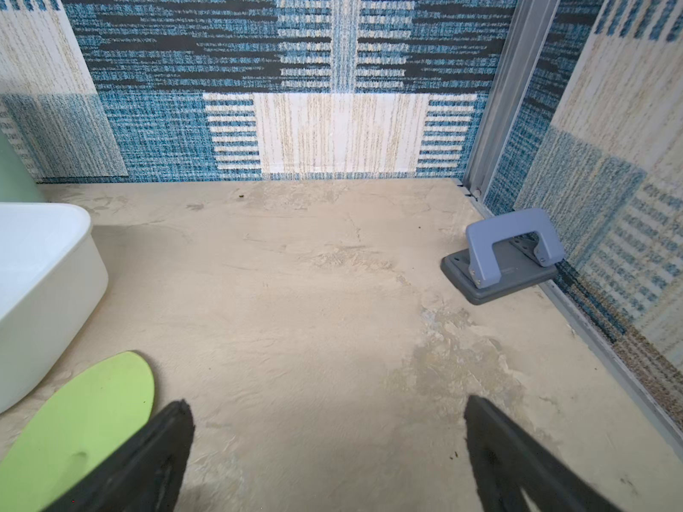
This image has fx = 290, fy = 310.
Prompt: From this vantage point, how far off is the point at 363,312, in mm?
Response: 264mm or so.

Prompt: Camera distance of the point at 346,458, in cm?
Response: Approximately 17.7cm.

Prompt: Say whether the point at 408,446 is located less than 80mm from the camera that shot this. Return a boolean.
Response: false

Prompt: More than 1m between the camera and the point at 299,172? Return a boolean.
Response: false

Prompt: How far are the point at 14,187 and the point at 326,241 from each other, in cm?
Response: The distance is about 36.4cm.

